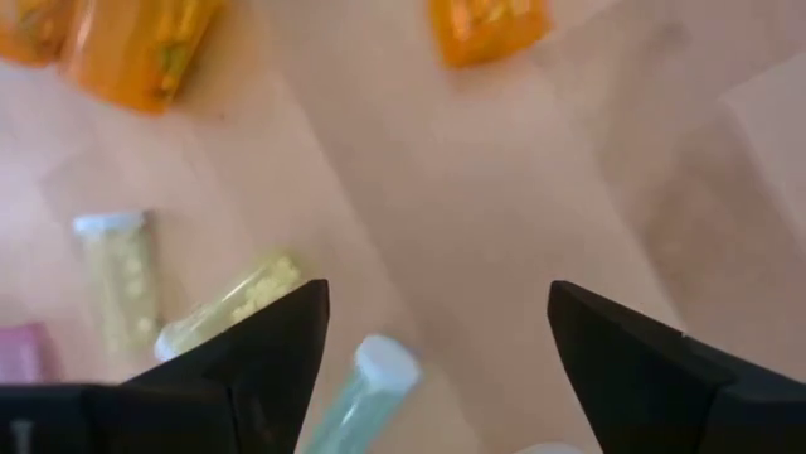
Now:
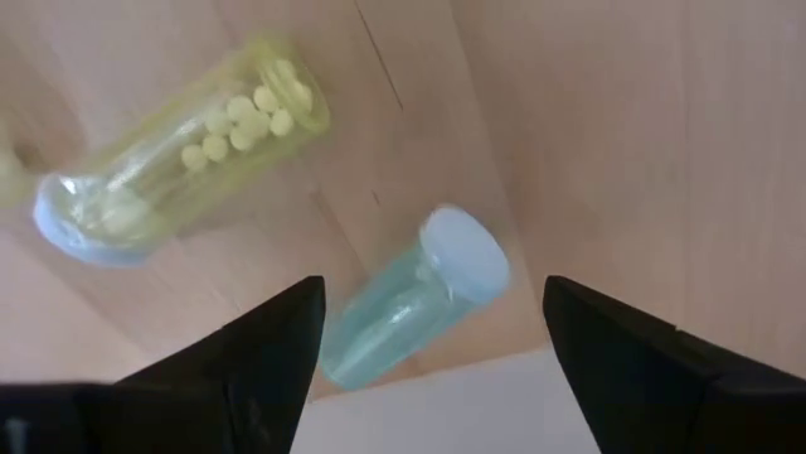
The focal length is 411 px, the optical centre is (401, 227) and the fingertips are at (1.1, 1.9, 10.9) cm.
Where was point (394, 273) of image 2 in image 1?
[343, 397]
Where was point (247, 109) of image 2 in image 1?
[266, 285]
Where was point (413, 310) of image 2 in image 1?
[356, 409]
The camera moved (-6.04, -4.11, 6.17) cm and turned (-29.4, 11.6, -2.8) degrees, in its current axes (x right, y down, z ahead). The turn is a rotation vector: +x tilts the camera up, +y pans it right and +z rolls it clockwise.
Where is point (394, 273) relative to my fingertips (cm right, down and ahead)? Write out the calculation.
Match in image 1: (343, 397)
Lens distortion: small
Without the rotation = (343, 397) rotated by (29.4, -11.6, 2.8) degrees = (257, 174)
Parallax in x = 257 - 394 = -137 px
Pixels from centre = 257 - 401 = -144 px
Depth = (focal length · move right - pixels from centre · move ahead) / parallax = (411 · (-6.04) - (-144) · 6.17) / (-137) = (-2482.44 - (-888.48)) / (-137) = -1593.96 / (-137) = 11.6 cm
Right of the camera = (x - centre x) · depth / focal length = (394 - 401) · 11.6 / 411 = -0.2 cm
Down from the camera = (y - centre y) · depth / focal length = (273 - 227) · 11.6 / 411 = 1.3 cm
Offset = (right, down, depth) - fingertips = (-0.2, 1.3, 11.6) - (1.1, 1.9, 10.9) = (-1.3, -0.6, 0.7) cm
Between the fingers? maybe
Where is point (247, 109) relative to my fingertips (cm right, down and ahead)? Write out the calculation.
Match in image 1: (266, 285)
Lens distortion: small
Without the rotation = (266, 285) rotated by (29.4, -11.6, 2.8) degrees = (153, 50)
Parallax in x = 153 - 247 = -94 px
Pixels from centre = 153 - 401 = -248 px
Depth = (focal length · move right - pixels from centre · move ahead) / parallax = (411 · (-6.04) - (-248) · 6.17) / (-94) = (-2482.44 - (-1530.16)) / (-94) = -952.28 / (-94) = 10.1 cm
Right of the camera = (x - centre x) · depth / focal length = (247 - 401) · 10.1 / 411 = -3.8 cm
Down from the camera = (y - centre y) · depth / focal length = (109 - 227) · 10.1 / 411 = -2.9 cm
Offset = (right, down, depth) - fingertips = (-3.8, -2.9, 10.1) - (1.1, 1.9, 10.9) = (-4.9, -4.8, -0.8) cm
Between the fingers? no
